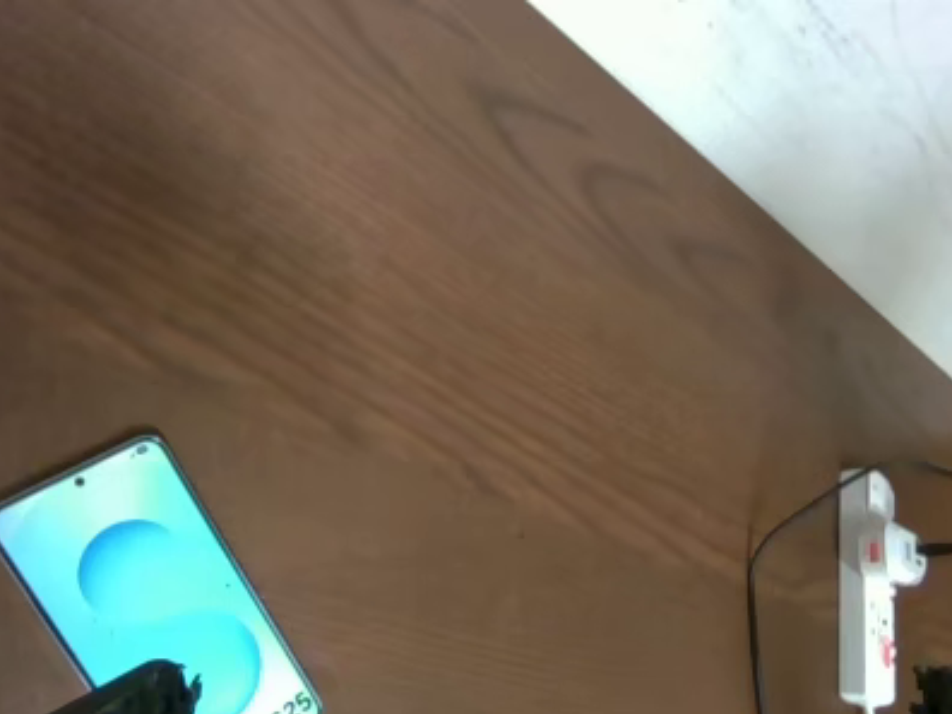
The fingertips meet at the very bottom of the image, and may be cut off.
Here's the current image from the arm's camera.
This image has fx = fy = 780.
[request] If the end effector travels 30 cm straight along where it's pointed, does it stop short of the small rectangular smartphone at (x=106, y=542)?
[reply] No.
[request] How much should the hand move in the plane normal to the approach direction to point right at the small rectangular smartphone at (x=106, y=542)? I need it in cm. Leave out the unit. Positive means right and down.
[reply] -17.2, 9.9
